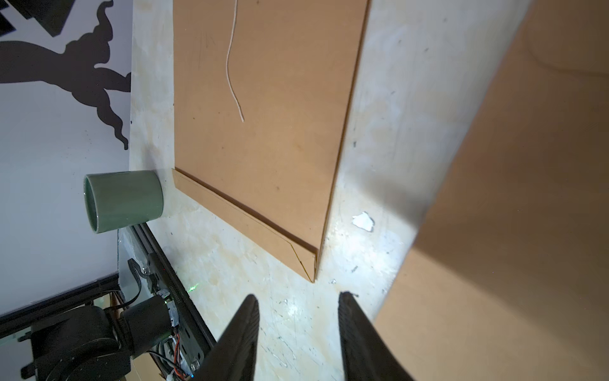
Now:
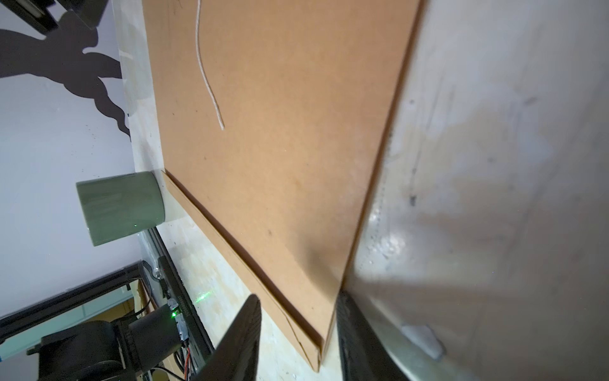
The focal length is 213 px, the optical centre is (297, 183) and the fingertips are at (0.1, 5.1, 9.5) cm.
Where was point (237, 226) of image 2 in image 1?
[250, 193]
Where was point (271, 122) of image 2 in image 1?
[282, 111]
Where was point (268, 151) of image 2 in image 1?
[279, 130]
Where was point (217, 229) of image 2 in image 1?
[230, 201]
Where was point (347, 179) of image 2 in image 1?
[331, 135]
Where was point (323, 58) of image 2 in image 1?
[315, 72]
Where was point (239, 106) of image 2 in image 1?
[258, 104]
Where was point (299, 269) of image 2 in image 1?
[300, 205]
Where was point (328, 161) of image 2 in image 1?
[319, 127]
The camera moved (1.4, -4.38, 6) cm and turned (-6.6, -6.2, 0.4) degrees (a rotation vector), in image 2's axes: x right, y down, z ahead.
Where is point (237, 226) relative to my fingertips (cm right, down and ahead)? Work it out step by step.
In image 1: (250, 193)
Lens distortion: small
Without the rotation = (250, 193) rotated by (6.6, 6.2, -0.4) degrees = (274, 169)
Parallax in y = 169 − 226 = -57 px
Pixels from centre = 169 − 183 = -14 px
Depth = (focal length × move down − pixels from centre × move ahead) ÷ parallax = (213 × (-4.38) − (-14) × 6) ÷ (-57) = (-932.94 − (-84)) ÷ (-57) = -848.94 ÷ (-57) = 14.9 cm
Right of the camera ≈ -4.2 cm
Down from the camera ≈ 2.8 cm
Offset = (right, down, depth) − fingertips = (-4.2, 2.8, 14.9) − (0.1, 5.1, 9.5) = (-4.3, -2.3, 5.4) cm
Between the fingers? no
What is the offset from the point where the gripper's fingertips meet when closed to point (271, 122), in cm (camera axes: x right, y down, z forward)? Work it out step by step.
In image 1: (282, 111)
Lens distortion: small, but non-square pixels can throw off triangulation
Depth by eye ≈ 10.4 cm
Right of the camera ≈ -1.3 cm
Down from the camera ≈ -2.8 cm
Offset = (right, down, depth) − fingertips = (-1.3, -2.8, 10.4) − (0.1, 5.1, 9.5) = (-1.4, -7.9, 0.9) cm
Between the fingers? no
